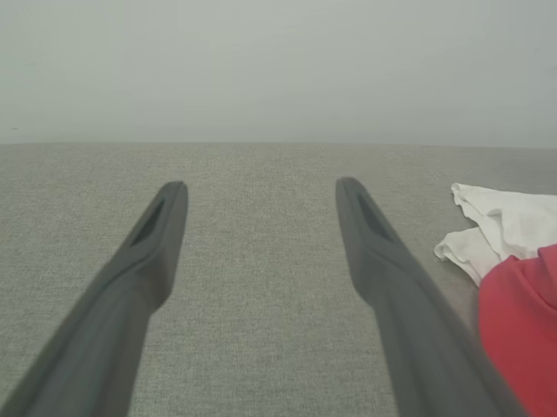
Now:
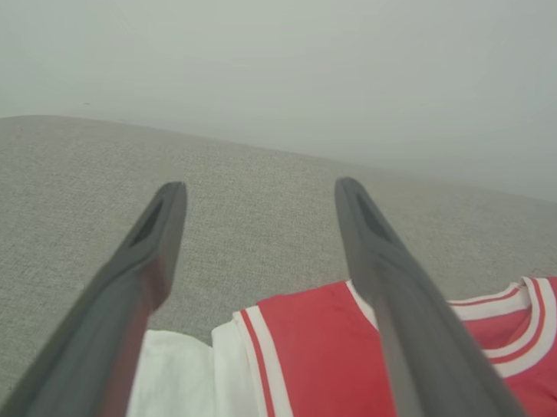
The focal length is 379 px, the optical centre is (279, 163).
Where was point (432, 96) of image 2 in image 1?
[355, 66]
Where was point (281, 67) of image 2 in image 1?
[204, 60]
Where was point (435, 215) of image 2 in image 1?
[365, 178]
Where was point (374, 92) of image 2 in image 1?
[300, 71]
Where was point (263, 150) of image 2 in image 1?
[194, 145]
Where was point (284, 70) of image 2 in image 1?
[207, 62]
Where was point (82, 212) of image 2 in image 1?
[7, 239]
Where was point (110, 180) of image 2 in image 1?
[35, 201]
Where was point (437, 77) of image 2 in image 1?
[356, 47]
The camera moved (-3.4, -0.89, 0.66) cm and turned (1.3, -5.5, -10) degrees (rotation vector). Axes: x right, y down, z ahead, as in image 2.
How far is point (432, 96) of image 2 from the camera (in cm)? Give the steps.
In image 1: (355, 66)
Lens distortion: small
Without the rotation = (355, 66) rotated by (-1.3, 5.5, 10) degrees = (408, 91)
Disparity in x = 408 - 432 = -24 px
Pixels from centre = 408 - 279 = 129 px
Depth = (focal length · move right - pixels from centre · move ahead) / disparity = (379 · (-3.4) - 129 · 0.66) / (-24) = (-1288.6 - 85.14) / (-24) = -1373.74 / (-24) = 57.2 cm
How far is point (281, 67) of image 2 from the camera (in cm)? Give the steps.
In image 1: (204, 60)
Lens distortion: small
Without the rotation = (204, 60) rotated by (-1.3, 5.5, 10) degrees = (259, 62)
Disparity in x = 259 - 281 = -22 px
Pixels from centre = 259 - 279 = -20 px
Depth = (focal length · move right - pixels from centre · move ahead) / disparity = (379 · (-3.4) - (-20) · 0.66) / (-22) = (-1288.6 - (-13.2)) / (-22) = -1275.4 / (-22) = 58.0 cm
